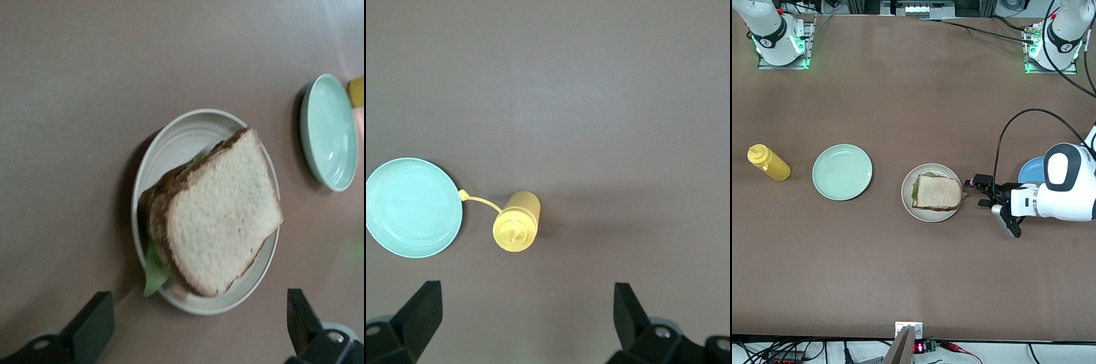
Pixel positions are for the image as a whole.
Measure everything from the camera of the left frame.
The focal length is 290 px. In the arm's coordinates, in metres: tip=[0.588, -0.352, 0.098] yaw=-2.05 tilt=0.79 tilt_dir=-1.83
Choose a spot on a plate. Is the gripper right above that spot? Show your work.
Plate: at (174, 143)
Spot straight below the gripper: (115, 268)
Offset right in the picture ≈ 0.057 m
Offset up in the picture ≈ 0.112 m
Picture right, in the arm's axes = (cos(yaw), sin(yaw)) = (cos(-2.05), sin(-2.05)) = (-0.461, -0.887)
Picture up, in the arm's axes = (-sin(yaw), cos(yaw)) = (0.887, -0.461)
Move = offset right · picture right + offset up · picture up = 0.057 · (-0.461, -0.887) + 0.112 · (0.887, -0.461) = (0.073, -0.102) m
Goal = tip + move = (0.588, -0.352) + (0.073, -0.102) = (0.661, -0.454) m
Distance to move = √(0.073² + (-0.102)²) = 0.125 m
Lined up (within 0.02 m)? 0.125 ≥ 0.02, so no
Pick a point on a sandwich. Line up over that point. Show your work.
Sandwich: at (218, 220)
Spot straight below the gripper: (115, 268)
Offset right in the picture ≈ 0.058 m
Offset up in the picture ≈ 0.039 m
Picture right, in the arm's axes = (cos(yaw), sin(yaw)) = (cos(-2.05), sin(-2.05)) = (-0.461, -0.887)
Picture up, in the arm's axes = (-sin(yaw), cos(yaw)) = (0.887, -0.461)
Move = offset right · picture right + offset up · picture up = 0.058 · (-0.461, -0.887) + 0.039 · (0.887, -0.461) = (0.008, -0.069) m
Goal = tip + move = (0.588, -0.352) + (0.008, -0.069) = (0.596, -0.421) m
Distance to move = √(0.008² + (-0.069)²) = 0.069 m
Lined up before moving (within 0.02 m)? 0.069 ≥ 0.02, so no
